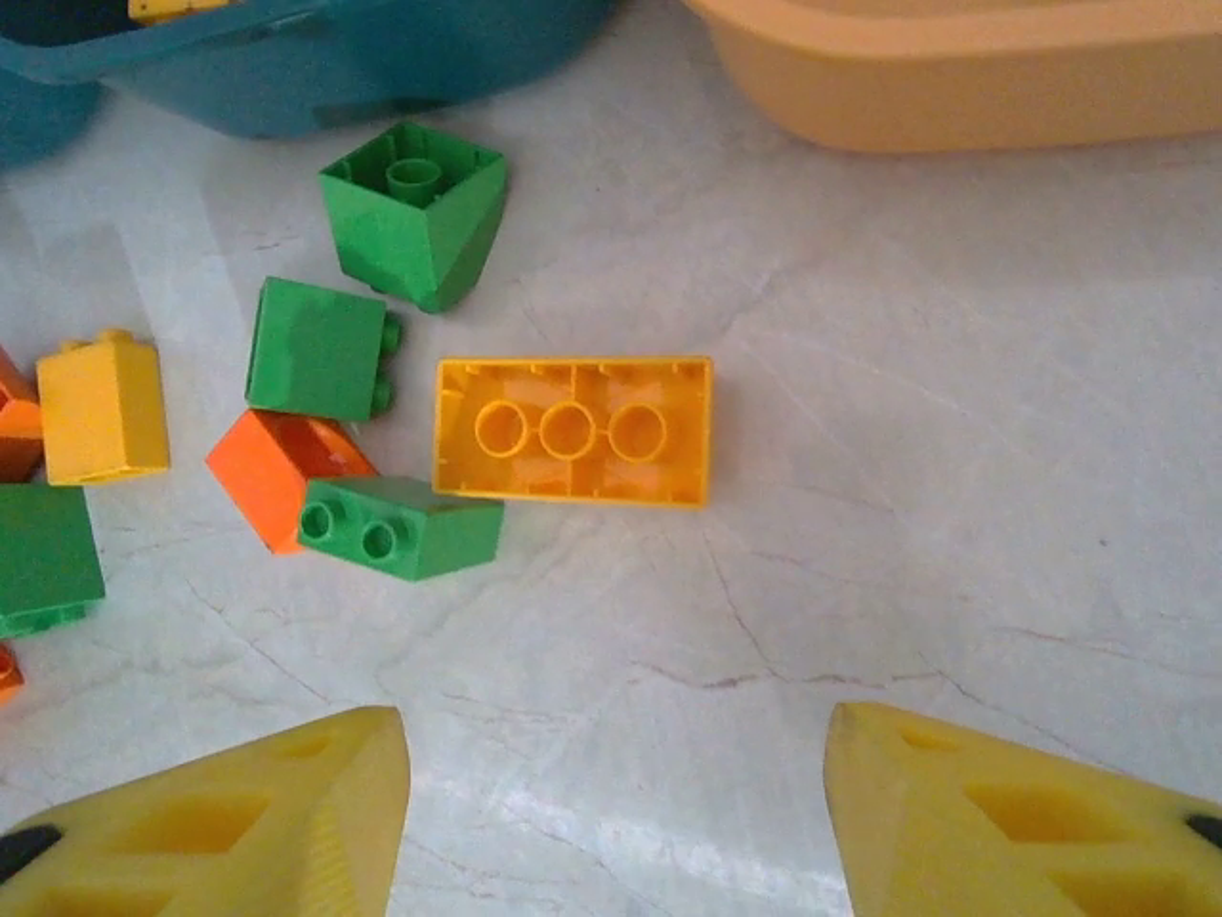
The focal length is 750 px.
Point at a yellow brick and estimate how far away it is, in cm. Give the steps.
Location: (104, 415)
Opposite edges: (94, 342), (110, 480)
Size in pixels = √((110 − 94)² + (480 − 342)²) = 139 px
Real size ≈ 4.1 cm
Depth = focal length × real size ÷ size in pixels = 750 × 4.1 ÷ 139 = 22.1 cm
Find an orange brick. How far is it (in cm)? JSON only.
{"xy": [270, 457], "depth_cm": 17.7}
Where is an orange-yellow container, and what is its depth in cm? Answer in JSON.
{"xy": [854, 75], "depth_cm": 11.4}
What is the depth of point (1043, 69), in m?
0.105
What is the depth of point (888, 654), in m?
0.164
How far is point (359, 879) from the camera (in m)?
0.078
